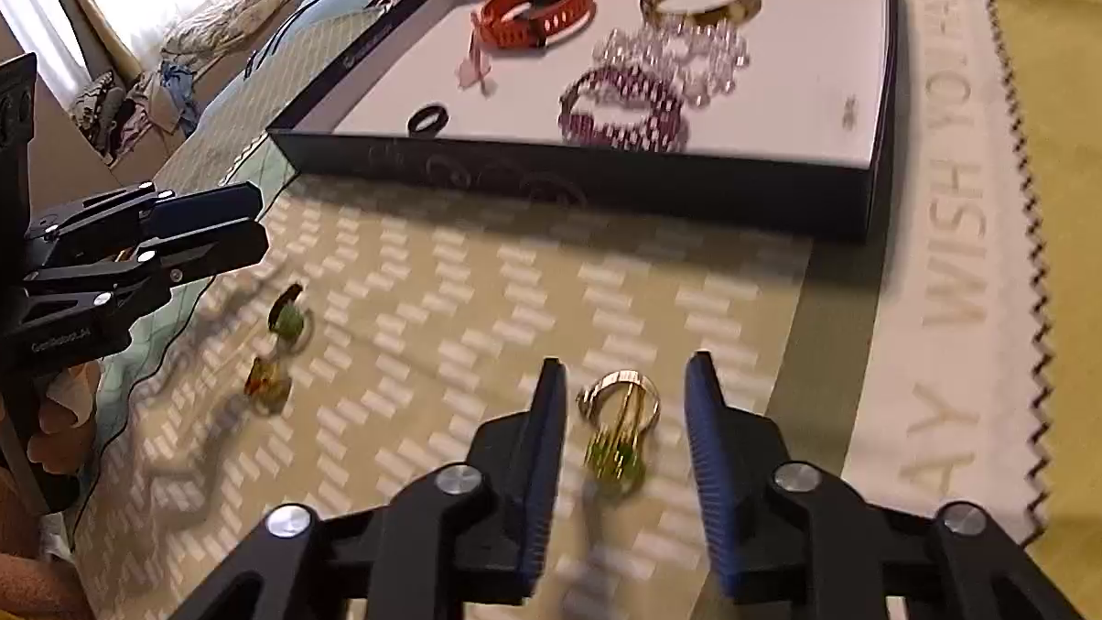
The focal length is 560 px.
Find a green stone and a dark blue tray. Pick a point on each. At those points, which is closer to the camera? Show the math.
Green stone: pixel (618, 428), depth ≈ 14.1 cm
Dark blue tray: pixel (581, 176), depth ≈ 18.4 cm
Depths: 14.1 < 18.4
Closer to the camera: green stone
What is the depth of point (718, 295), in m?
0.161
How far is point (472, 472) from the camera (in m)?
0.077
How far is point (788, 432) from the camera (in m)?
0.128
